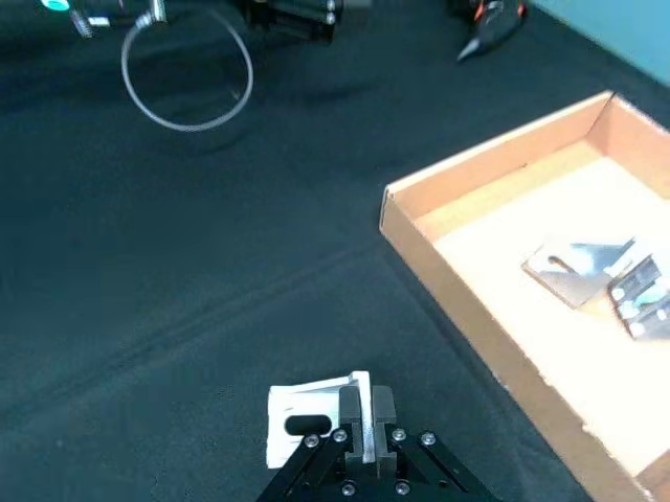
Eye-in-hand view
From the surface at (516,270) to the box @ (503,345) it is 3 inches.
From where the picture was taken, the surface at (95,458) is about 8 inches away.
Measured from the camera, the box @ (503,345) is 8 inches away.
The depth of the surface at (516,270) is 10 inches.
The surface at (280,257) has a depth from the camera of 10 inches.
As the crow flies, the surface at (383,398) to the surface at (95,458) is 6 inches.
Seen from the camera, of the surface at (383,398) and the surface at (602,325) the further one is the surface at (602,325).
When the surface at (469,431) and the surface at (298,284) are compared by camera distance, the farther is the surface at (298,284).
